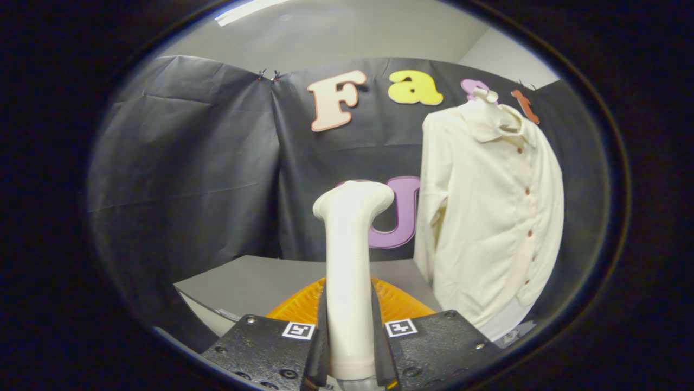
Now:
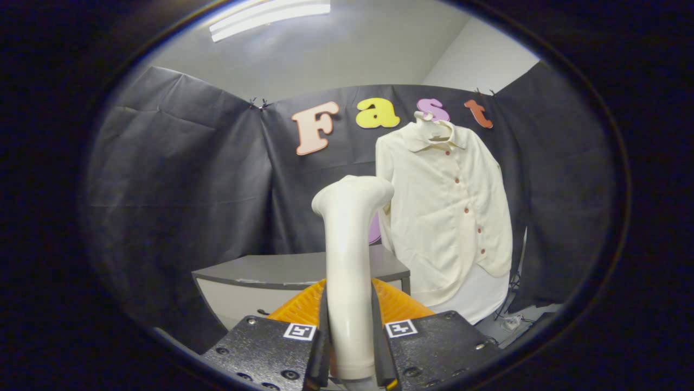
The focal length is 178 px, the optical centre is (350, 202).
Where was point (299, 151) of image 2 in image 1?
[315, 126]
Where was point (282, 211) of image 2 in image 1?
[290, 200]
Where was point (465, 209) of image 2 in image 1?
[529, 232]
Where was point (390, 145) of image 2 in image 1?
[447, 128]
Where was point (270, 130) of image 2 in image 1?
[282, 103]
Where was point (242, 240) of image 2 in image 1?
[240, 236]
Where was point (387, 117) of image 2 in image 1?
[428, 93]
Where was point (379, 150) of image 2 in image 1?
[430, 133]
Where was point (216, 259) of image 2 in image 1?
[207, 259]
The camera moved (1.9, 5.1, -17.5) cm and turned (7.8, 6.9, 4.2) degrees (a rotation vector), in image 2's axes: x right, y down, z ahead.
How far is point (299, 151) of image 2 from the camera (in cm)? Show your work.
Same point in image 1: (315, 126)
Lens distortion: too large to triangulate
Depth ≈ 86.0 cm
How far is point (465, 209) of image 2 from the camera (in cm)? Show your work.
Same point in image 1: (529, 232)
Lens distortion: too large to triangulate
Depth ≈ 42.7 cm
